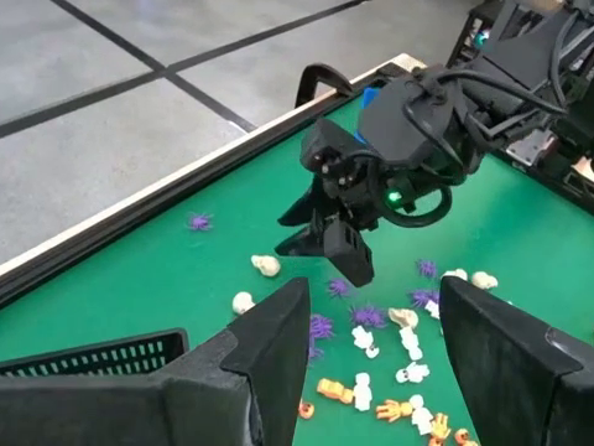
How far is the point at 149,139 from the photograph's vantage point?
1.78m

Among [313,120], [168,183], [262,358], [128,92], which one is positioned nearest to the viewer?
[262,358]

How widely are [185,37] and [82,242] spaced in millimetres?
2288

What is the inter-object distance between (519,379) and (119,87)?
7.250 feet

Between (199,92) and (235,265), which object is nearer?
(235,265)

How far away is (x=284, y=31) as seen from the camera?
8.851 feet

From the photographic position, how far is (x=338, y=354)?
413mm

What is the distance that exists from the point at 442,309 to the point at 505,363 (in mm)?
33

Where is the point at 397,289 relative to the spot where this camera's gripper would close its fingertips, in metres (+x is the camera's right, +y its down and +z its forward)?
(0.103, 0.061, 0.375)

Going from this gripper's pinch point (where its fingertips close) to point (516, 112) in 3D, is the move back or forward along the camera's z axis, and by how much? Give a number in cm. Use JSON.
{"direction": "forward", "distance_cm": 20.8}

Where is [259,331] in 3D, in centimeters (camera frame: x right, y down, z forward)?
(-0.7, 2.0, 7.5)

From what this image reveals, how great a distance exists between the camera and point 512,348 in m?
0.07

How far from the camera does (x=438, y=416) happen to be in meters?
0.38

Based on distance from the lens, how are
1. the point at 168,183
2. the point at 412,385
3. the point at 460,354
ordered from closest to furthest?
the point at 460,354 → the point at 412,385 → the point at 168,183

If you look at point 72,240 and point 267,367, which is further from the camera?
point 72,240

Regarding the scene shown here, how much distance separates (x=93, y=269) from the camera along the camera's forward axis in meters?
0.44

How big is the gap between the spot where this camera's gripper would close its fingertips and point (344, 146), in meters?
0.26

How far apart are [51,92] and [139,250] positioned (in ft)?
5.83

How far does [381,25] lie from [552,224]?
291.2 cm

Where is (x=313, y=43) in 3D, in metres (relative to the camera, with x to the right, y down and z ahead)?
(0.116, -1.185, 2.657)

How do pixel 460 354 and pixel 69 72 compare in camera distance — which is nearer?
pixel 460 354

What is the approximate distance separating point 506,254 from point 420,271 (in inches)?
6.07

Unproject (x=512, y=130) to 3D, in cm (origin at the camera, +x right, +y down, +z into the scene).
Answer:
(17.9, -7.7, 31.5)

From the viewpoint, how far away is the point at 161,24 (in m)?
2.46

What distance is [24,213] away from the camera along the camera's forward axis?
1.43 meters

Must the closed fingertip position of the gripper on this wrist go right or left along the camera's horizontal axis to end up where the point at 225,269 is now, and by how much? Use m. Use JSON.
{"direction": "left", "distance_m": 0.101}

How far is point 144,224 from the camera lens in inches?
19.23
